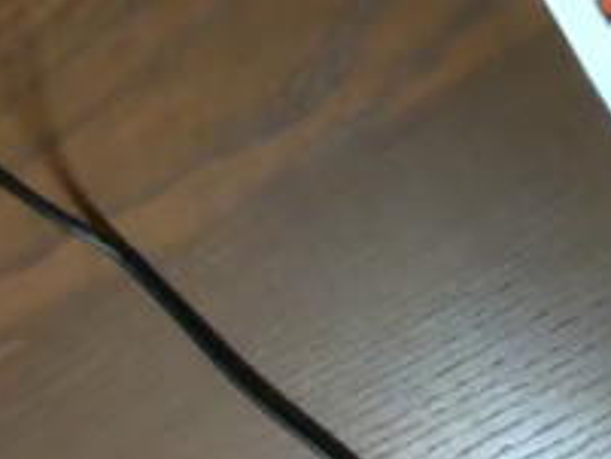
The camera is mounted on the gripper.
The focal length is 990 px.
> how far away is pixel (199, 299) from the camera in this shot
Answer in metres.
Somewhere near 0.319 metres.
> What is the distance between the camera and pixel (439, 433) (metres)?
The depth is 0.311 metres.
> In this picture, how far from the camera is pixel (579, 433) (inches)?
Roughly 11.8 inches from the viewpoint.
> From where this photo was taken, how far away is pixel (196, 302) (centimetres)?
It's 31.9 centimetres away.
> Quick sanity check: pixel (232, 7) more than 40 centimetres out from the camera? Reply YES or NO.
NO
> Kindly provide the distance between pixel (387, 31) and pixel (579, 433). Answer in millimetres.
136 millimetres
